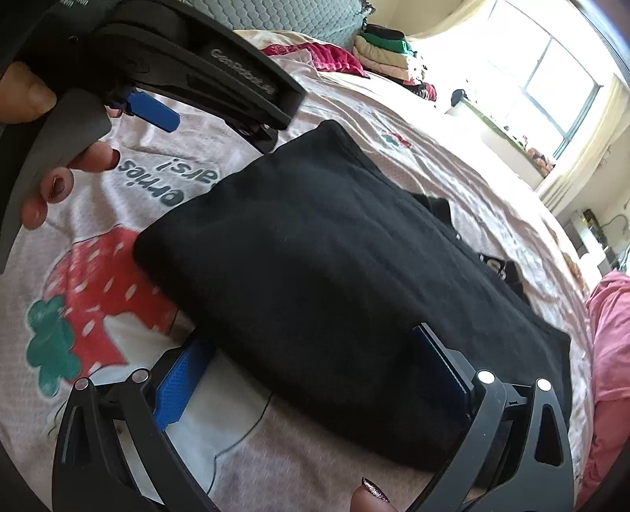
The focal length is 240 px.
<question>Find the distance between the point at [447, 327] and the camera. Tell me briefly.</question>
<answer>Estimated at 4.6 inches.</answer>
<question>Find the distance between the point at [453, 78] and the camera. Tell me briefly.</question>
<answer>Estimated at 62.8 inches.</answer>
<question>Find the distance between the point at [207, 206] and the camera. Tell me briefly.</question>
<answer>Estimated at 4.7 inches.</answer>
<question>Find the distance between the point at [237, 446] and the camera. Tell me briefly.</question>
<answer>Estimated at 2.8 inches.</answer>
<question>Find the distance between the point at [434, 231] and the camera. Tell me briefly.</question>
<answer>Estimated at 7.2 inches.</answer>
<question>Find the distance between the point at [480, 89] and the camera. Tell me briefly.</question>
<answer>Estimated at 70.6 inches.</answer>
